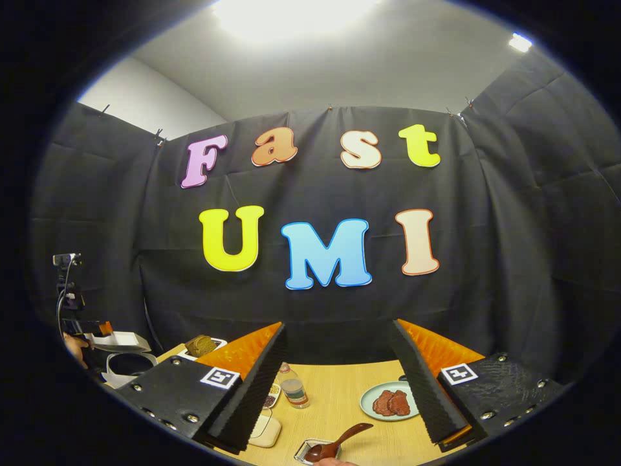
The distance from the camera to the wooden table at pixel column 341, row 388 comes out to 45.6 centimetres.
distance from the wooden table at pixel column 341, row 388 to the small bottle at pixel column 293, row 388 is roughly 19.8 centimetres
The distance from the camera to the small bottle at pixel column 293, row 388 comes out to 36.5 centimetres.
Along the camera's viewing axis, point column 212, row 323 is 77.6 centimetres out.
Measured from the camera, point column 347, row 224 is 79.3 centimetres away.
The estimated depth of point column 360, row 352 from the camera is 68.7 centimetres.
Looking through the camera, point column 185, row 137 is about 94.1 centimetres away.
